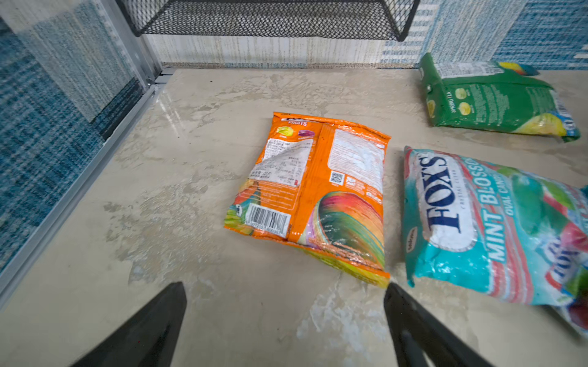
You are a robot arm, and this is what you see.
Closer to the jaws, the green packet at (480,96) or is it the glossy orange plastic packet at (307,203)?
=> the glossy orange plastic packet
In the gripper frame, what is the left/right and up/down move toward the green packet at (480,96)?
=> 24.6 cm to the right and 5.8 cm up
